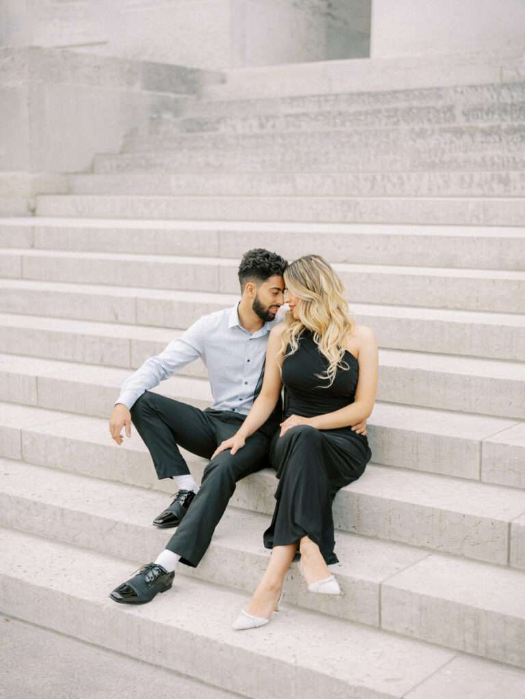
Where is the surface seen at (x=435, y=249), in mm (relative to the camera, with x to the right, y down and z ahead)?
(1098, -635, 6281)

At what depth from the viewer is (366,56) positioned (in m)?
13.0

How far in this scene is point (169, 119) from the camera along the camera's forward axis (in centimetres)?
981

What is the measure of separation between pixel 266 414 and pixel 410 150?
380 cm

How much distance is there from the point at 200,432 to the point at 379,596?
1.32 meters

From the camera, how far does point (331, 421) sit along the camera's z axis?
453 cm

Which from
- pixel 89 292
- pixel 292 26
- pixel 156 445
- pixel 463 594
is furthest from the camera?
pixel 292 26

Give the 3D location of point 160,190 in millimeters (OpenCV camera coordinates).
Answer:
(-884, -1387, 8602)

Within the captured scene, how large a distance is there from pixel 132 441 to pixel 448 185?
317 centimetres

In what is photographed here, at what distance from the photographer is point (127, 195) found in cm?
863

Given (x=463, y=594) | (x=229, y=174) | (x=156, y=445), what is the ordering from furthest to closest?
1. (x=229, y=174)
2. (x=156, y=445)
3. (x=463, y=594)

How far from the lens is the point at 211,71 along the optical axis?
34.4 feet

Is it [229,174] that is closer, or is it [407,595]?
[407,595]

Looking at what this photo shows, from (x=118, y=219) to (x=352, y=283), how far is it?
2.83m

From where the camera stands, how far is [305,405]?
4.68 metres

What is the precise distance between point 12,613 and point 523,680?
245 centimetres

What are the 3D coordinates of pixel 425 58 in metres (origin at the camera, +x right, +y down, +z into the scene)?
(1.54, -2.75, 9.34)

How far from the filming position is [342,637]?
13.3 feet

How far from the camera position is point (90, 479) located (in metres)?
5.52

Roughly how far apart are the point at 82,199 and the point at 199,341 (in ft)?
12.8

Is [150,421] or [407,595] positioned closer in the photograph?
[407,595]

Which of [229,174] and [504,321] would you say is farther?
[229,174]

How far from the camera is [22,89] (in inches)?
346
